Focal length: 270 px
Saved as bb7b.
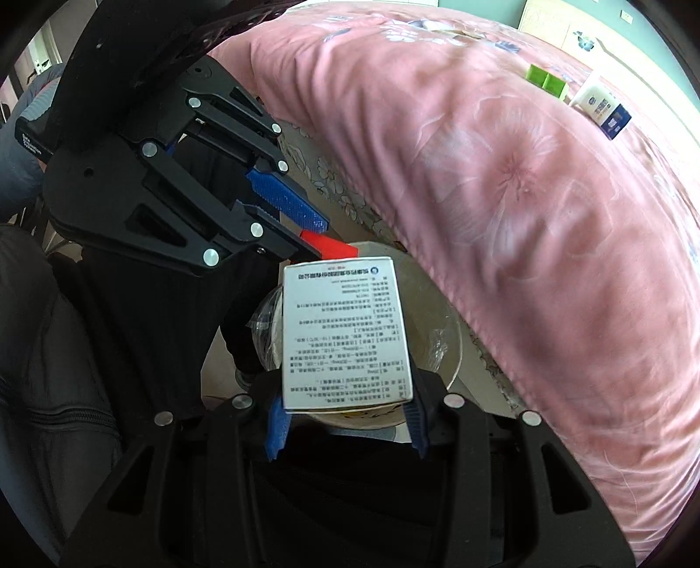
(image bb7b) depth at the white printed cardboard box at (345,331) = 9.1 cm
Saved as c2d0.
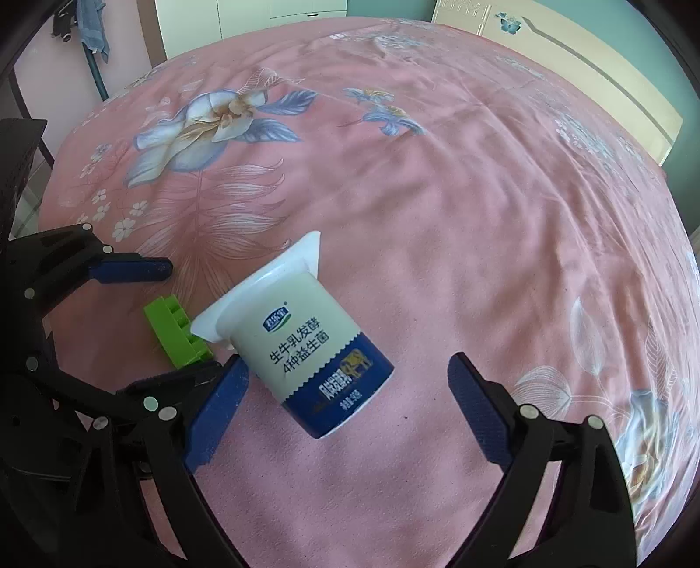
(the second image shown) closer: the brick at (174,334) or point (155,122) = the brick at (174,334)
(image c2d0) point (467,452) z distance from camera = 11.4 cm
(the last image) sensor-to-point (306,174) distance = 20.2 cm
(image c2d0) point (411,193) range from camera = 19.8 cm
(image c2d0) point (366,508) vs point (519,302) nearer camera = point (366,508)
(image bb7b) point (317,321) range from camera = 9.3 cm
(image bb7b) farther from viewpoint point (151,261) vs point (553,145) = point (553,145)
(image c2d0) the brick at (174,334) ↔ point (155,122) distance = 35.0 cm
